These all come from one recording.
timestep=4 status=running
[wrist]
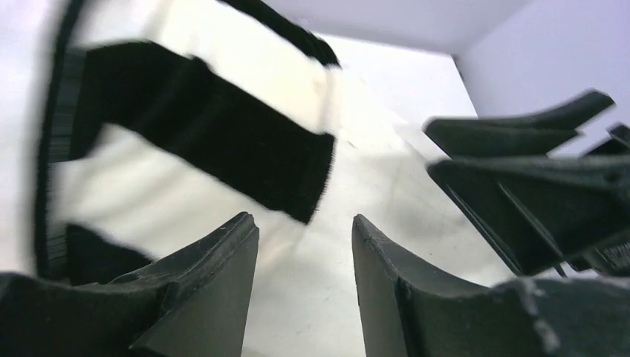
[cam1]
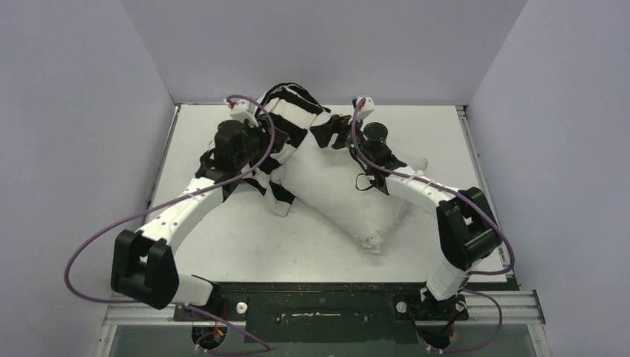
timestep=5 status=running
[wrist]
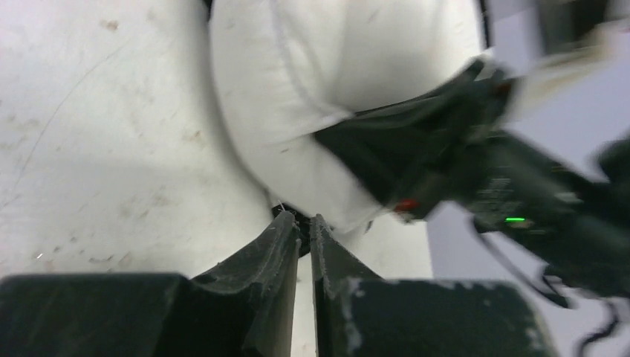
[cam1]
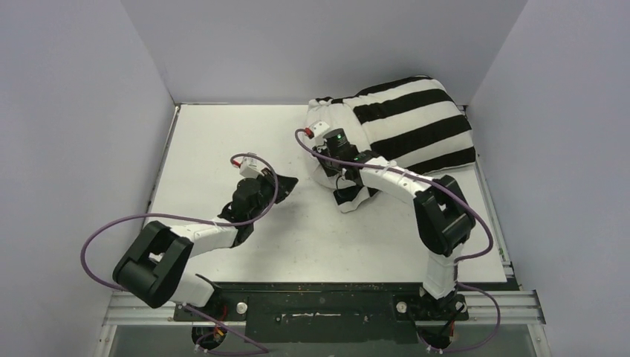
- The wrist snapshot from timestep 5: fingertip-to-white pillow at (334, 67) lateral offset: 1.9 cm right
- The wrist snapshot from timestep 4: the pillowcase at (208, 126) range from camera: 21.1 cm
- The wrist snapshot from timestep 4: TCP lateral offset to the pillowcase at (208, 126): 6.5 cm left
